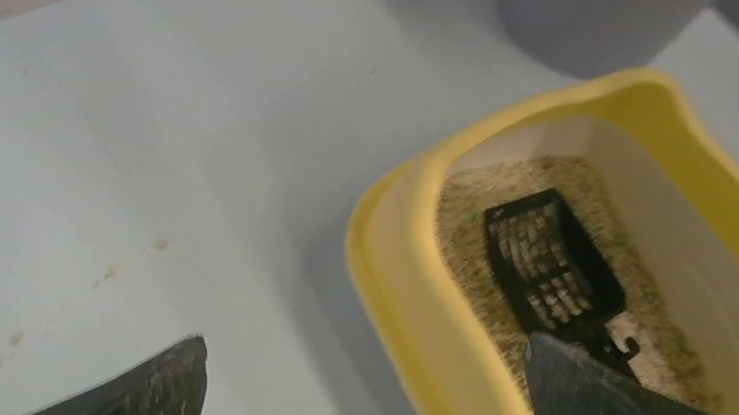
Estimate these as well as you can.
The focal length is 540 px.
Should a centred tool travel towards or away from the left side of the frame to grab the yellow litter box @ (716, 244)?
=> away from
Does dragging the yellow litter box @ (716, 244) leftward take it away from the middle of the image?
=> no
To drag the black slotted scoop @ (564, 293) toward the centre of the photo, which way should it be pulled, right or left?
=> left
